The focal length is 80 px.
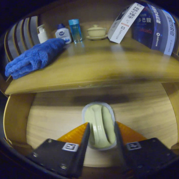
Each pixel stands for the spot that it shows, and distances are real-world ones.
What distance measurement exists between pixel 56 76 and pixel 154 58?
209 mm

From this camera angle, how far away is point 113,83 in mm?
102

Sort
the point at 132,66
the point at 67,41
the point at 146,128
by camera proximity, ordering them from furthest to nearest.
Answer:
the point at 67,41
the point at 146,128
the point at 132,66

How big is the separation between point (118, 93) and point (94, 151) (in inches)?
7.52

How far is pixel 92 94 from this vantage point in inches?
9.46

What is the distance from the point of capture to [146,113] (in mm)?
163

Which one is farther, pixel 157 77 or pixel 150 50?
pixel 150 50

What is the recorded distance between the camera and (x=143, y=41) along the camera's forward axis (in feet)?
0.64

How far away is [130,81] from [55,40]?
9.47 inches

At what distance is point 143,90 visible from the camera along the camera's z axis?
211mm

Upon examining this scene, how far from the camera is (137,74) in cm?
9.9

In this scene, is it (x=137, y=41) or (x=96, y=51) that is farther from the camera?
(x=137, y=41)

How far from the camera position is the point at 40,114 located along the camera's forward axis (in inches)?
9.05

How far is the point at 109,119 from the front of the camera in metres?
0.15

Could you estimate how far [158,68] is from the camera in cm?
10.3

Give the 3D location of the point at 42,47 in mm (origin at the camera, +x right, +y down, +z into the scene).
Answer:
(-112, -109, 139)

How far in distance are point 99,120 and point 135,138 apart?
81 millimetres

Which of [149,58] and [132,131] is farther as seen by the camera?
[149,58]

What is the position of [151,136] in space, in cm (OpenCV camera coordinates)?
(14.3, 13.2, 11.9)

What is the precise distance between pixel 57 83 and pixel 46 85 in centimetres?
2.2

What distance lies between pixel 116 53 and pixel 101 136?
193 millimetres

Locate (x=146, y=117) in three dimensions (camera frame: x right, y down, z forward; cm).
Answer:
(14.1, 8.1, 15.7)

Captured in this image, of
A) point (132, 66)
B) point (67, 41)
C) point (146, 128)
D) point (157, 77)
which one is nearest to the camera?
point (157, 77)
